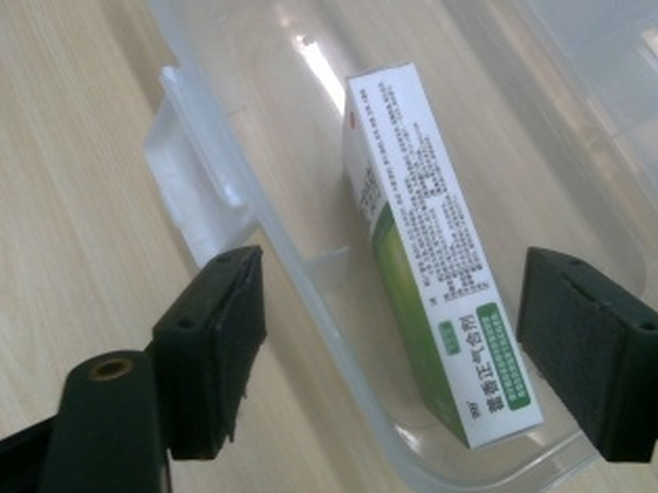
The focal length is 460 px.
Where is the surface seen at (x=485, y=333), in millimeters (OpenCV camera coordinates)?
(53, 29, 152)

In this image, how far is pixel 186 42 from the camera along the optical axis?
0.286 metres

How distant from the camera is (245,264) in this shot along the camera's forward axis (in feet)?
0.304

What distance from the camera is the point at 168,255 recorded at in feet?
0.850

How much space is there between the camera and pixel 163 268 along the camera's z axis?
258 millimetres

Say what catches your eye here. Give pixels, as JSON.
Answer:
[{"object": "box wall", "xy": [326, 310]}]

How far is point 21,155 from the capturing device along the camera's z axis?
273mm

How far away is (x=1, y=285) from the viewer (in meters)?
0.258

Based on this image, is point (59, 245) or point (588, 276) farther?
point (59, 245)

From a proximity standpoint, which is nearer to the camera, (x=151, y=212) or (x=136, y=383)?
(x=136, y=383)

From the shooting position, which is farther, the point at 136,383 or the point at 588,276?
the point at 588,276

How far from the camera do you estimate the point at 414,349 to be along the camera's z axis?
0.607 feet

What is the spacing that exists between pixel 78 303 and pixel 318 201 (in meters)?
0.144

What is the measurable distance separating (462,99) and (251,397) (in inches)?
8.44

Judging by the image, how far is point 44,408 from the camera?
244mm

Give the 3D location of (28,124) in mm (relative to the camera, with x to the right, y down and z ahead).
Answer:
(-179, -73, 277)

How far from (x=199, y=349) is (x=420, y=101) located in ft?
0.442

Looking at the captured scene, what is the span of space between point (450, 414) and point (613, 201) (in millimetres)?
187
